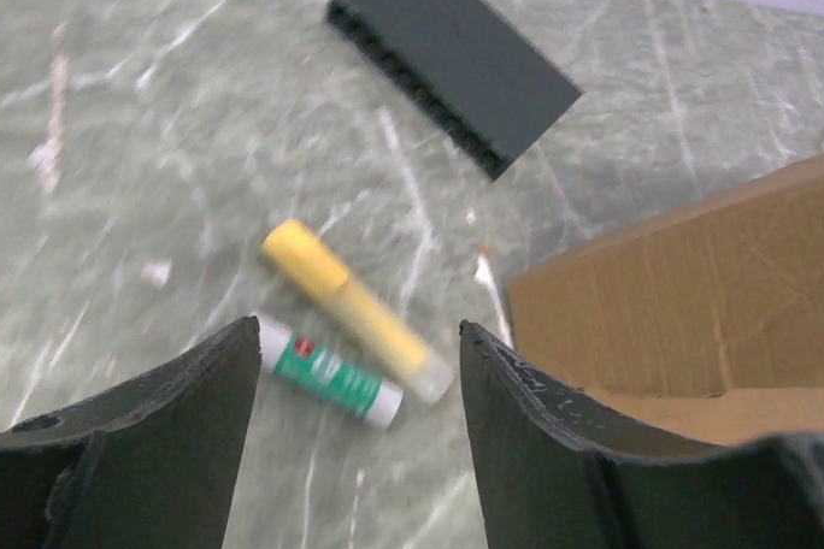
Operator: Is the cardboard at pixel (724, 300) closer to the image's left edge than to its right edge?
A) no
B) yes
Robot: A
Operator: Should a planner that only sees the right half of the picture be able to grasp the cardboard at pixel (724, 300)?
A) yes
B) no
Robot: A
